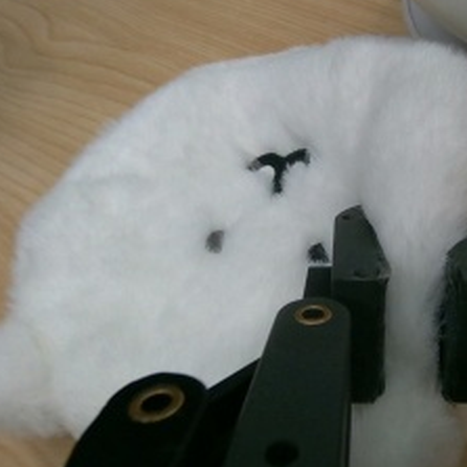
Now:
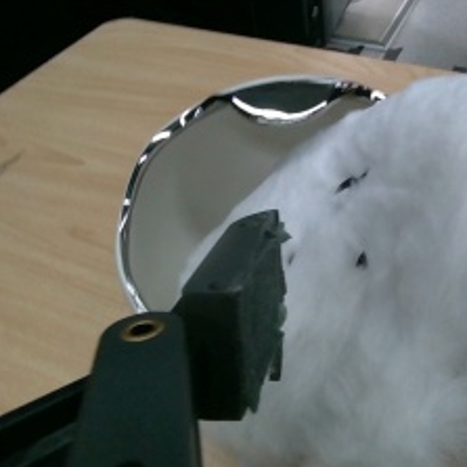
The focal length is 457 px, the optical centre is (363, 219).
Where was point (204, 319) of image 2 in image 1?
on the gripper
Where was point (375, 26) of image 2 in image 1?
out of view
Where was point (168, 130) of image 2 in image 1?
out of view
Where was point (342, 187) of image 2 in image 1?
moved
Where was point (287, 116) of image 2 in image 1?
out of view
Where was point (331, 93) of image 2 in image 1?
out of view
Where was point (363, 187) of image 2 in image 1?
moved
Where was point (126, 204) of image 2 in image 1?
out of view
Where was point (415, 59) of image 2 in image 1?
out of view
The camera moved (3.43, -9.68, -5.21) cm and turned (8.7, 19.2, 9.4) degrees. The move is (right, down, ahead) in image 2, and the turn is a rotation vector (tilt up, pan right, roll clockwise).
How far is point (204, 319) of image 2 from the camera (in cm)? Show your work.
Same point in image 1: it moves with the camera, so can't triangulate
Depth ~ 6.9 cm
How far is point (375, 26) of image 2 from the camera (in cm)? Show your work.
Same point in image 1: out of view, so can't triangulate
Depth ~ 172.0 cm
